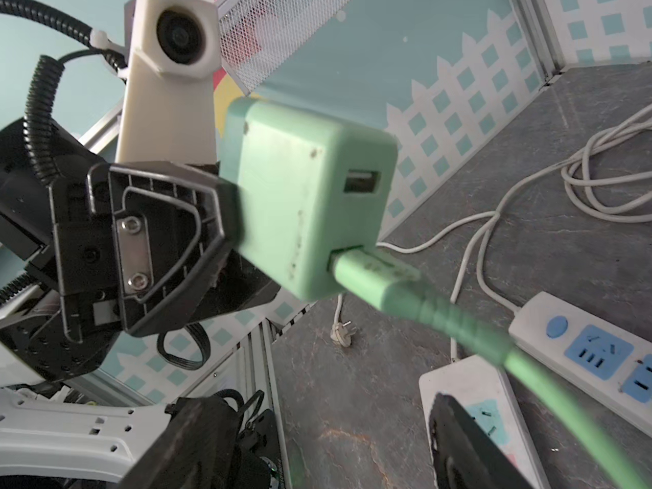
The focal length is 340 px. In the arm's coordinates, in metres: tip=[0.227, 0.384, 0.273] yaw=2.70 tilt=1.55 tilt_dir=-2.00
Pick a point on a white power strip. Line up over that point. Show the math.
White power strip: at (559, 335)
Going straight down, the gripper lands: below the image
Gap right in the image ≈ 0.089 m
Gap up in the image ≈ 0.156 m
Image right, in the arm's axes = (cos(yaw), sin(yaw)) = (cos(2.70), sin(2.70)) = (-0.904, 0.427)
Image up, in the arm's axes = (-sin(yaw), cos(yaw)) = (-0.427, -0.904)
Move = gap right * image right + gap up * image up = 0.089 * (-0.904, 0.427) + 0.156 * (-0.427, -0.904) = (-0.147, -0.103) m
Target = tip + move = (0.227, 0.384) + (-0.147, -0.103) = (0.080, 0.281) m
Distance to move = sqrt((-0.147)^2 + (-0.103)^2) = 0.179 m
Lined up before moving (within 0.02 m)? 0.179 >= 0.02, so no
